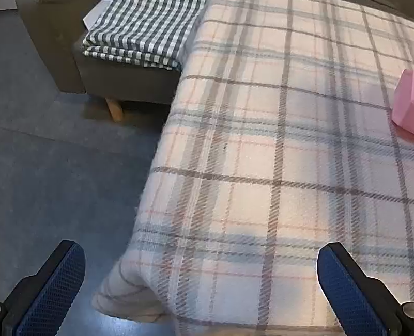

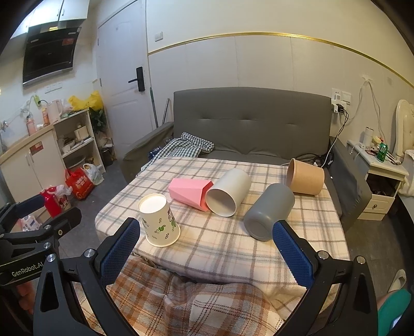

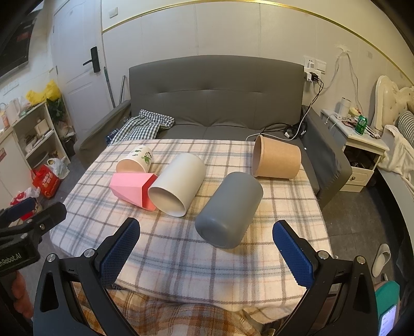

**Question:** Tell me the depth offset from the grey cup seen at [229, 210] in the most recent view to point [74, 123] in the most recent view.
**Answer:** Approx. 116.9 centimeters

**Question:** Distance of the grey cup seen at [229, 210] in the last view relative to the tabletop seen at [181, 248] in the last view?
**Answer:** Approx. 9.8 centimeters

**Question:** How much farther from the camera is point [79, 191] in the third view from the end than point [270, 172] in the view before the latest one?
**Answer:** 29.6 centimeters

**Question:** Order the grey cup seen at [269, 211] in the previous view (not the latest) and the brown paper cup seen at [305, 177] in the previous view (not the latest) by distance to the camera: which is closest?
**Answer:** The grey cup

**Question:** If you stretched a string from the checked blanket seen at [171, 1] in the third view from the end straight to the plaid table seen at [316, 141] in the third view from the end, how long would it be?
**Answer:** Approx. 57.7 centimeters

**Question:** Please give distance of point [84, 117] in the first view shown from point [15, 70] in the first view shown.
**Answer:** Approx. 46.1 centimeters

